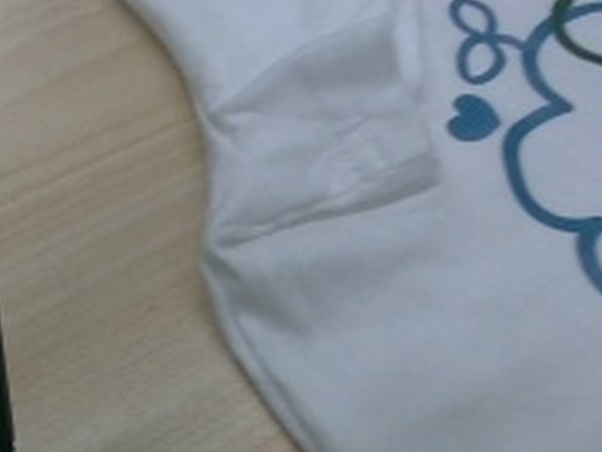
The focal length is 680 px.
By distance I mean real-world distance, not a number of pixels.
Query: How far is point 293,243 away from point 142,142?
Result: 4.7cm
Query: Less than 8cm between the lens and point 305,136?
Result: no
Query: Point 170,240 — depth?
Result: 13.9cm
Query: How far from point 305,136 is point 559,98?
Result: 6.3cm
